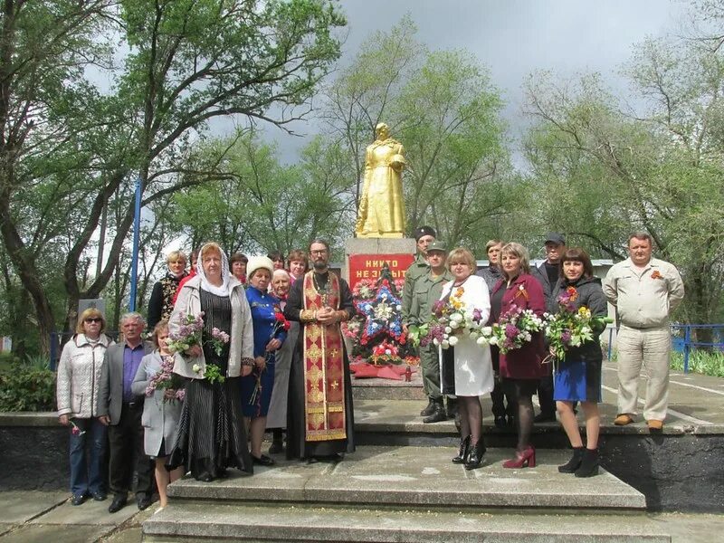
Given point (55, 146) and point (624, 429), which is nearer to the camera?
point (624, 429)

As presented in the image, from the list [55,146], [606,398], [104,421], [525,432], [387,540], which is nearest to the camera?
[387,540]

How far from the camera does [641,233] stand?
5.36 metres

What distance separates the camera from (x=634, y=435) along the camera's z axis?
5.32m

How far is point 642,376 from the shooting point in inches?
390

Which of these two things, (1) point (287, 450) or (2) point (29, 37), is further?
(2) point (29, 37)

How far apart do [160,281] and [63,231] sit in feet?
47.4

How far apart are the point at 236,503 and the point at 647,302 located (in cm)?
370

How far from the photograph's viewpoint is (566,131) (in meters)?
23.9

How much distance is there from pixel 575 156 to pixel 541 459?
24805 mm

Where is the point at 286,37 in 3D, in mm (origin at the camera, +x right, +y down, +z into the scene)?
(-2187, -6771, 17812)

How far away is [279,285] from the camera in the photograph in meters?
5.61

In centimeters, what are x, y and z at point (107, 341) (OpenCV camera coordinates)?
(-239, 66, 577)

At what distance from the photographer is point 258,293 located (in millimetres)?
5059

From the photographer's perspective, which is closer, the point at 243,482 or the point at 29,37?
the point at 243,482

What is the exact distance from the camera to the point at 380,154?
1058 cm

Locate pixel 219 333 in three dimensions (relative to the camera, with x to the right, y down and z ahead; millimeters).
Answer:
(-1018, 443, 4395)

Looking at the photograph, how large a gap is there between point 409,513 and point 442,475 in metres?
0.53

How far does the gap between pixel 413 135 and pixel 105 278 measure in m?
17.8

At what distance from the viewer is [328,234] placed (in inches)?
1454

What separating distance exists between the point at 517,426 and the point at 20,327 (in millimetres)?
25282

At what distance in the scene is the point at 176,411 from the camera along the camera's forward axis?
510 centimetres

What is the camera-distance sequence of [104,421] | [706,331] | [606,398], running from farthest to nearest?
1. [706,331]
2. [606,398]
3. [104,421]
